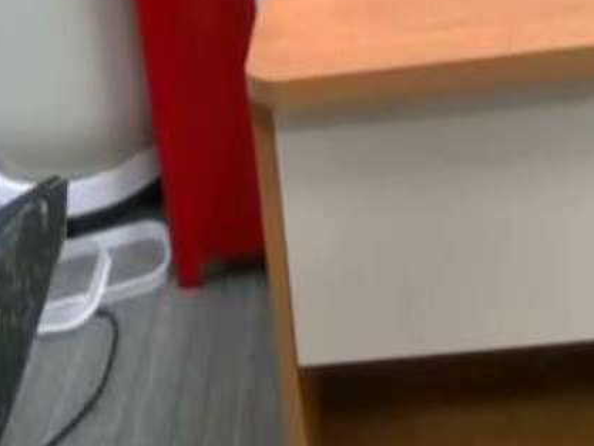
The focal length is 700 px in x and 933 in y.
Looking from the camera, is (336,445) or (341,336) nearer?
(341,336)

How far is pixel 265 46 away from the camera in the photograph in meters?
0.417

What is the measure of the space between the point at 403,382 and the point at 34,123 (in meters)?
0.636

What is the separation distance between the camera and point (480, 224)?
0.425 meters

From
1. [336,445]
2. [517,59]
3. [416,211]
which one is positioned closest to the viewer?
[517,59]

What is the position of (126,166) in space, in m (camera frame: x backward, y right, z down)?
(-1.120, -0.276, -0.070)

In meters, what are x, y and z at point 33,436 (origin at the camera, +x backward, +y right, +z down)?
(-0.864, -0.327, 0.198)

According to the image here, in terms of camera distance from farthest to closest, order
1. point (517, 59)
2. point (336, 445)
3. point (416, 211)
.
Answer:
point (336, 445) → point (416, 211) → point (517, 59)

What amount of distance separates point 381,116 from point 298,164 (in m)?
0.053

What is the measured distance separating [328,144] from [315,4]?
9.7 cm

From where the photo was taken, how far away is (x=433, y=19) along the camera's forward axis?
16.60 inches

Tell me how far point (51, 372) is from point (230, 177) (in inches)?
12.37

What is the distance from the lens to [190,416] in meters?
0.864

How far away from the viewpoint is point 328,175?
0.412 meters

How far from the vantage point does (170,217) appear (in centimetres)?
100.9

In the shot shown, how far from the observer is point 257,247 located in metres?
1.048

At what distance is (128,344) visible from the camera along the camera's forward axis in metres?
0.969

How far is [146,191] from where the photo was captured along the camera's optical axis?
1.193 meters

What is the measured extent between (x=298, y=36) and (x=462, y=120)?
106 mm

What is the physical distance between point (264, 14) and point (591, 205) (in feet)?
0.737

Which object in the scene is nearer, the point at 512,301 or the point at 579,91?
the point at 579,91

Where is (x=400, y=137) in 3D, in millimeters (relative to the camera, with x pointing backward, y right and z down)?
(-401, 60, -37)

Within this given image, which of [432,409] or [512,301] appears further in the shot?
[432,409]
